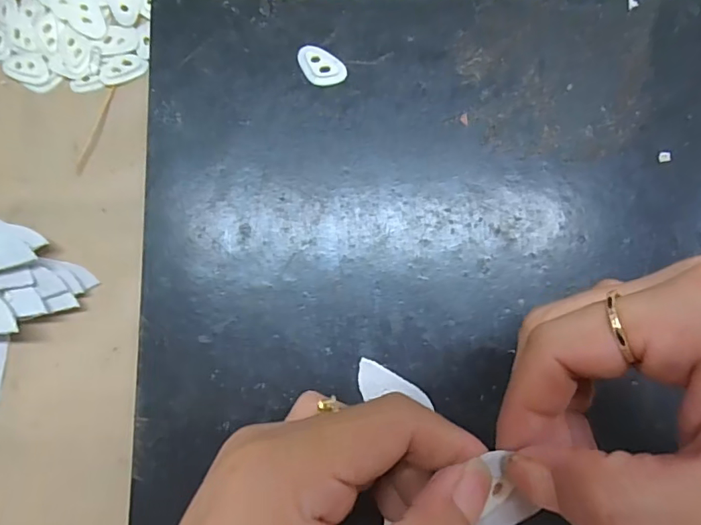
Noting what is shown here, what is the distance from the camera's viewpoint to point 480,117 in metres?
0.240

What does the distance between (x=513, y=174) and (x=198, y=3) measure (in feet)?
0.594

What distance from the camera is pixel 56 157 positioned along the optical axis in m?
0.261

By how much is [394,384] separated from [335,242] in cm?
7.2

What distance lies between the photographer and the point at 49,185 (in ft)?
0.843

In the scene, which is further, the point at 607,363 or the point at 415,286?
the point at 415,286

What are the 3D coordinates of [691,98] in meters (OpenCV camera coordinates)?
(0.170, -0.082, 0.241)

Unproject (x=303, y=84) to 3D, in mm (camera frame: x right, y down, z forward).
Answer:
(-24, -89, 243)

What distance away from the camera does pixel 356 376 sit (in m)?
0.223

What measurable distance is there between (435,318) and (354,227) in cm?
5.8

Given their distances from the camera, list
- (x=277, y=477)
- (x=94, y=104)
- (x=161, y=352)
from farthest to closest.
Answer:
(x=94, y=104)
(x=161, y=352)
(x=277, y=477)

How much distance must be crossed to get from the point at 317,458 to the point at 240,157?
6.47 inches

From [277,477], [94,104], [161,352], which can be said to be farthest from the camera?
[94,104]

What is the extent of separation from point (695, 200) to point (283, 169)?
0.659 ft

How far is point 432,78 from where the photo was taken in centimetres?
24.3

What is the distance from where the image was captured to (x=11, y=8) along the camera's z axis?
26.6 cm

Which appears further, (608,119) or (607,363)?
(608,119)

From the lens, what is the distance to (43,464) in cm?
23.6

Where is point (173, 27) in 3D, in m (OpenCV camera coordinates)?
(-0.090, -0.120, 0.246)

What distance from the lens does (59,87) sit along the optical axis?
265 mm

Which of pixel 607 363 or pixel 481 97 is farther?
pixel 481 97

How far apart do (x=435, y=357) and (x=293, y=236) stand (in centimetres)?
8.8

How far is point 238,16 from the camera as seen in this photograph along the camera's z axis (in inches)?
9.69
